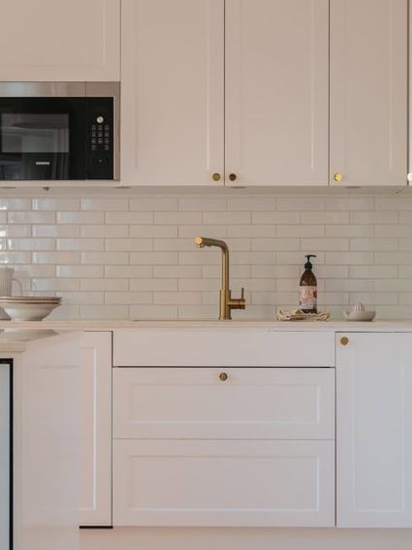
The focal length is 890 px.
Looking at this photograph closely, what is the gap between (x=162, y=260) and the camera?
12.9 ft

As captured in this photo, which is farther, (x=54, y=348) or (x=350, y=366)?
(x=350, y=366)

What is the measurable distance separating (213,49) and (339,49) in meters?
0.50

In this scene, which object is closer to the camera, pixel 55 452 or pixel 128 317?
pixel 55 452

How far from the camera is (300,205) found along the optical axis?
389 centimetres

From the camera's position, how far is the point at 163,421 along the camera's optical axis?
334 centimetres

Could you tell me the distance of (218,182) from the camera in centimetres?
355

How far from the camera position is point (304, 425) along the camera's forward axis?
3323mm

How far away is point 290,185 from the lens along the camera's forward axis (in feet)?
11.6

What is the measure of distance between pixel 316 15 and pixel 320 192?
734mm

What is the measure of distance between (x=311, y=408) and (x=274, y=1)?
1608mm

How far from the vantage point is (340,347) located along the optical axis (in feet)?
10.9

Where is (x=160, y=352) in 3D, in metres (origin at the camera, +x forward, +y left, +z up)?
(3.35, 0.17, -0.29)

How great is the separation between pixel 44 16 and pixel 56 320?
1.25 m

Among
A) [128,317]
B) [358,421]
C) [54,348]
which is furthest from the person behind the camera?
[128,317]

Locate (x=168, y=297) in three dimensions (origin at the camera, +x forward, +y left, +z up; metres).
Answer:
(3.92, 0.16, -0.10)

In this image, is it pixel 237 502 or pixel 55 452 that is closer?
pixel 55 452

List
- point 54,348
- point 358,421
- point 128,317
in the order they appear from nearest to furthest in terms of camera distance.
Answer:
1. point 54,348
2. point 358,421
3. point 128,317

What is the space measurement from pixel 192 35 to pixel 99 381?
55.5 inches

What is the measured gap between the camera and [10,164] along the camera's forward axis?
356 cm

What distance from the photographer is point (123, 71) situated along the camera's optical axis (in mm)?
3539

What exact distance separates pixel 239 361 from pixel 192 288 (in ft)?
2.18

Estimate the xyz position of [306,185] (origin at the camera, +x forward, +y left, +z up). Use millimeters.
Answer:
(3533, -403, 358)
